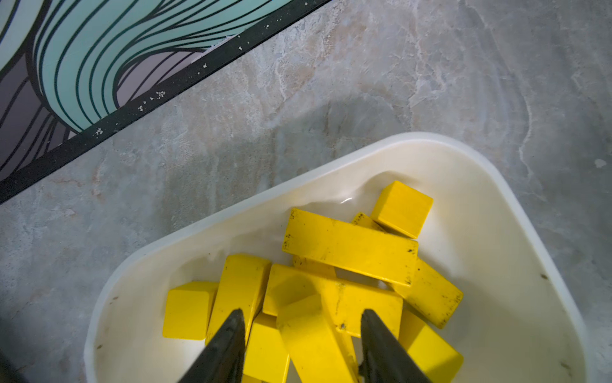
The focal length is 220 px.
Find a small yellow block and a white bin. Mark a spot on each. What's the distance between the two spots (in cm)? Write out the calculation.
Small yellow block: at (190, 299), depth ≈ 15.0 cm
White bin: at (515, 329), depth ≈ 13.0 cm
Gap in the image plane ≈ 20.8 cm
Depth gap = 15.0 - 13.0 = 2.0 cm
Straight-line distance = √(gap in the image plane² + depth gap²) = √(20.8² + 2.0²) = 20.9 cm
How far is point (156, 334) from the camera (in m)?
0.150
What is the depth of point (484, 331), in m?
0.148
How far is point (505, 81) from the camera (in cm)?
19.1
